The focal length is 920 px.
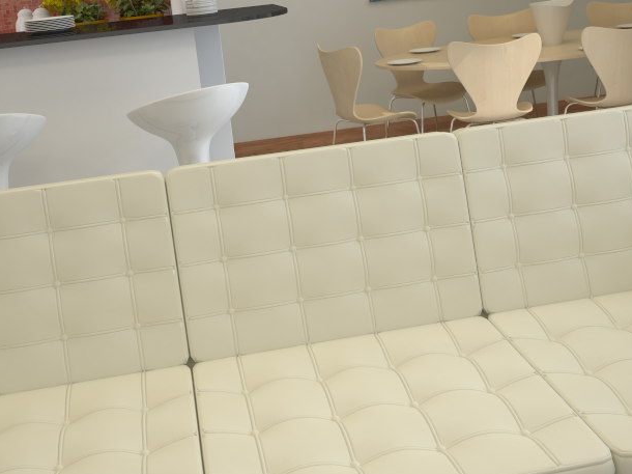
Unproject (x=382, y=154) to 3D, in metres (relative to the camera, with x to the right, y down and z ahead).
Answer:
(0.18, -0.22, 2.42)

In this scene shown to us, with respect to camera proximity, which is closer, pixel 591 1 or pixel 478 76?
pixel 478 76

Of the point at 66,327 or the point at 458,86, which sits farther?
the point at 458,86

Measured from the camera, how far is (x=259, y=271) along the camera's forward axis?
2.37m

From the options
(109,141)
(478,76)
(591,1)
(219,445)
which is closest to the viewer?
(219,445)

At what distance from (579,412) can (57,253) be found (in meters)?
1.29

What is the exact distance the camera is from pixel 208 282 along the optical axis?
235cm

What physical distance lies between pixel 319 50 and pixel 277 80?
1.52 metres

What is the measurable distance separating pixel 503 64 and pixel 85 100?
7.59 ft

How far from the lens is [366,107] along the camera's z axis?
568 centimetres

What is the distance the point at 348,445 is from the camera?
1.92 meters

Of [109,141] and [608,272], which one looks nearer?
[608,272]

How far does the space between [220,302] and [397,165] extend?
1.92ft

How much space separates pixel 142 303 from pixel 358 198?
2.03 feet

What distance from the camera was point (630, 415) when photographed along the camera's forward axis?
195 centimetres

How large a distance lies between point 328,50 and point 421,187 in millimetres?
4597

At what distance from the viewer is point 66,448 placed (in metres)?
2.02

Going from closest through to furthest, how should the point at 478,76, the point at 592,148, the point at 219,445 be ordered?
the point at 219,445, the point at 592,148, the point at 478,76

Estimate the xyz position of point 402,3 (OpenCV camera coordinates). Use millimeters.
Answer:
(653, -1761, 6856)

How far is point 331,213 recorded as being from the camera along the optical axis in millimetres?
2397

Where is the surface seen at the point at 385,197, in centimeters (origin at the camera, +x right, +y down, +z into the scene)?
(18, -10, 242)

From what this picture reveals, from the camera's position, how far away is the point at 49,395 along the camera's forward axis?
88.6 inches

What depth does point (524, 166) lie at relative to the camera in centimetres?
248
